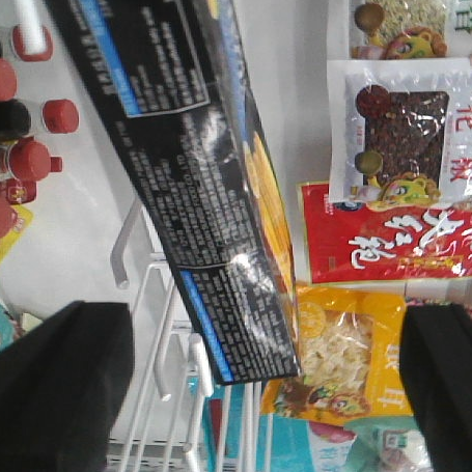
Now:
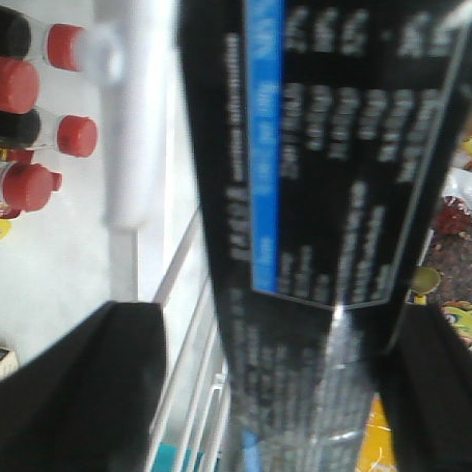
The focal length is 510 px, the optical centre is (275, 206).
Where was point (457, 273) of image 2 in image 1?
[395, 149]
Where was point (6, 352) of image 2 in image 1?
hidden
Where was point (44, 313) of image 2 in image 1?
[82, 286]
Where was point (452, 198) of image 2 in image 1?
[370, 85]
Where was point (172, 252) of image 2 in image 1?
hidden
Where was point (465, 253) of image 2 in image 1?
[395, 131]
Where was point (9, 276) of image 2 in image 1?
[44, 260]
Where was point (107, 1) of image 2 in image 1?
out of view
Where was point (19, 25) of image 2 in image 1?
out of view
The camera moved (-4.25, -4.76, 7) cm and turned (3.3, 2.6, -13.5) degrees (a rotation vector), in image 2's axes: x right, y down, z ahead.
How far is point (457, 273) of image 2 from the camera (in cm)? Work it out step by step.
Same point in image 1: (395, 149)
Lens distortion: small
With the camera's turn undone = (395, 149) rotated by (-3.3, -2.6, 13.5) degrees = (377, 205)
Shift in x = 377 − 457 = -80 px
Pixels from centre = 377 − 275 = 102 px
Depth = (focal length × move right − pixels from centre × move ahead) ÷ shift = (510 × (-4.25) − 102 × 7) ÷ (-80) = (-2167.5 − 714) ÷ (-80) = -2881.5 ÷ (-80) = 36.0 cm
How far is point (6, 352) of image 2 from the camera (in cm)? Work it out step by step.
Same point in image 1: hidden, so can't triangulate
Depth by eye ≈ 66.1 cm
